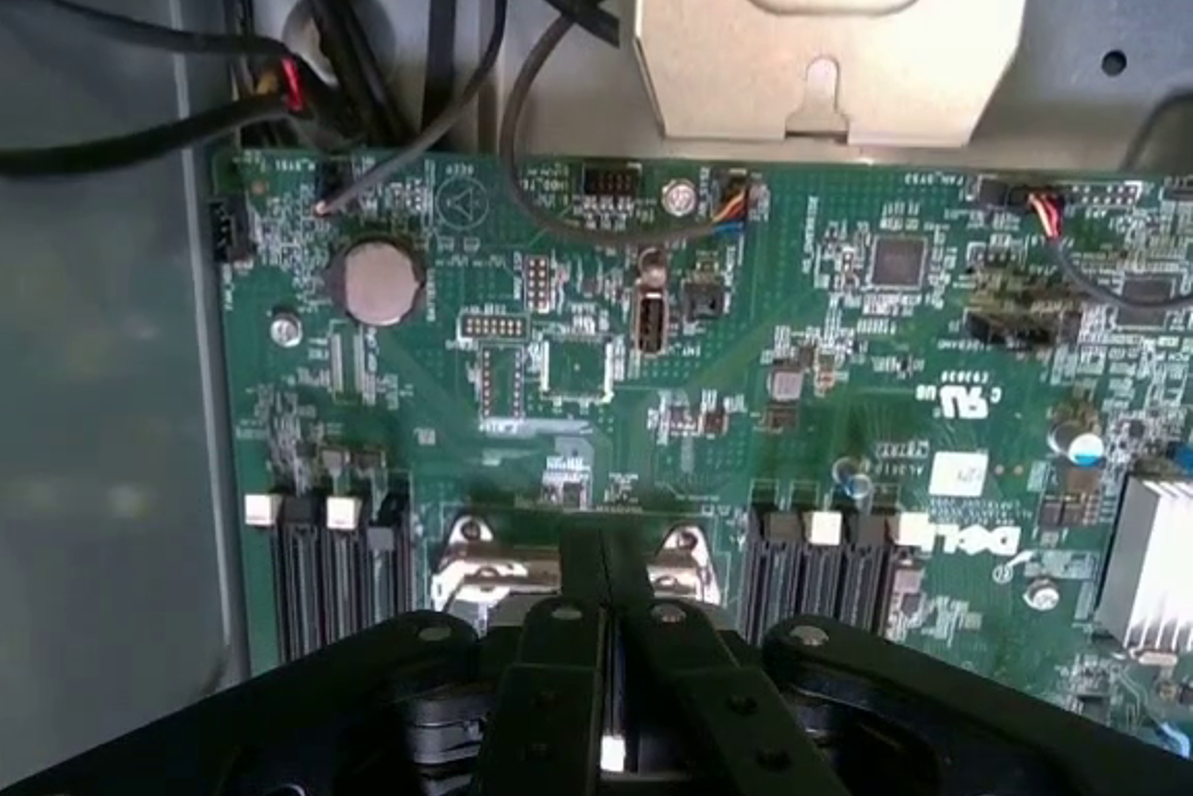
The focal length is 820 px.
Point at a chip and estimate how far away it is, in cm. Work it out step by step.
Pixel: (899, 256)
Endpoints: (873, 262), (924, 262)
Size in the image = 924 − 873 = 51 px
True size ≈ 1.2 cm
Depth = focal length × true size ÷ size in the image = 820 × 1.2 ÷ 51 = 19.3 cm
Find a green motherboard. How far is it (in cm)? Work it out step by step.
Pixel: (858, 390)
Endpoints: (230, 411), (1179, 463)
Size in the image = √((1179 − 230)² + (463 − 411)²) = 950 px
True size ≈ 23.7 cm
Depth = focal length × true size ÷ size in the image = 820 × 23.7 ÷ 950 = 20.5 cm
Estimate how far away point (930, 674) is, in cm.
9.3
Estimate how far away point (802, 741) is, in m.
0.077
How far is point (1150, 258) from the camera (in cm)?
18.5
